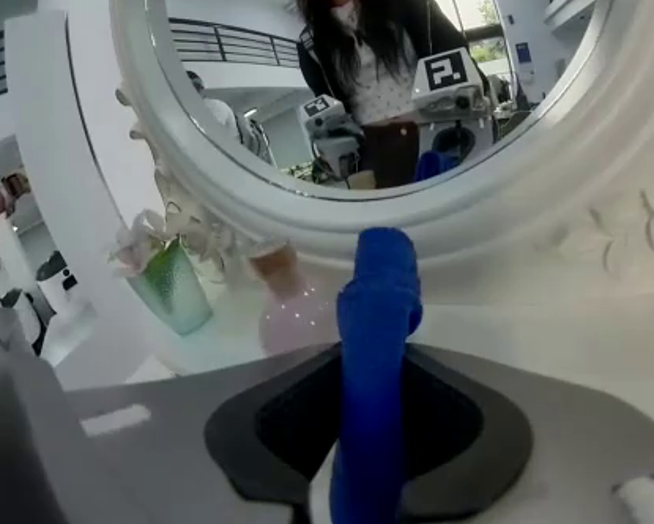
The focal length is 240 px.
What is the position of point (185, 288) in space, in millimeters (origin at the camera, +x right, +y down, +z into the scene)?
(-167, 33, 272)

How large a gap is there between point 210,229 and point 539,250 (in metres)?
0.330

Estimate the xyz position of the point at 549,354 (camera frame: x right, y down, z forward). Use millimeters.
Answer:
(142, 68, 114)

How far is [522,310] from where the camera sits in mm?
145

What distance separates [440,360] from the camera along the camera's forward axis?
0.081 m

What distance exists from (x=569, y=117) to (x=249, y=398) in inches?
7.30

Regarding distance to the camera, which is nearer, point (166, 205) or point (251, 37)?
point (166, 205)

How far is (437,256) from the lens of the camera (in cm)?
14.6

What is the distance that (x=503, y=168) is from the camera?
103 mm

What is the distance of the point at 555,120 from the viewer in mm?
77

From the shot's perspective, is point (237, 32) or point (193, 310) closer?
point (193, 310)

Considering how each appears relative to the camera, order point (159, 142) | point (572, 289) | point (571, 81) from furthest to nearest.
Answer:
1. point (159, 142)
2. point (572, 289)
3. point (571, 81)

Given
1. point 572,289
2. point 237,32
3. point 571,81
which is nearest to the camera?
point 571,81

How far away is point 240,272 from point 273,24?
4.231m

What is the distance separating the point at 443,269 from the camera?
0.501 feet

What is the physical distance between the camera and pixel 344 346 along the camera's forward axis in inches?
3.55

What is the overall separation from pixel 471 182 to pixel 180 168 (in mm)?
271

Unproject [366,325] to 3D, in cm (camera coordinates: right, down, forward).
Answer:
(1.4, 2.4, 8.7)

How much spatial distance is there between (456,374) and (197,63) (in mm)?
4037

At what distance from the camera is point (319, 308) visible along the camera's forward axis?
159mm

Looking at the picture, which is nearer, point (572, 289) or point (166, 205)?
point (572, 289)

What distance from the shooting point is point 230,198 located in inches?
8.47

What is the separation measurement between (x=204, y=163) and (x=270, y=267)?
149mm
